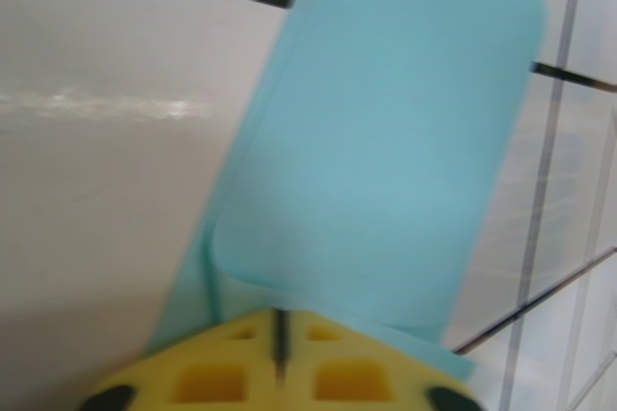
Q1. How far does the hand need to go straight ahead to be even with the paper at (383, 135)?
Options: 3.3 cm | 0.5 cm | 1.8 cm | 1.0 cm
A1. 3.3 cm

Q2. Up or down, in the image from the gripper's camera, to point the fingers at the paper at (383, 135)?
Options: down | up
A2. up

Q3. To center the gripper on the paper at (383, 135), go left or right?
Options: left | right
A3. right

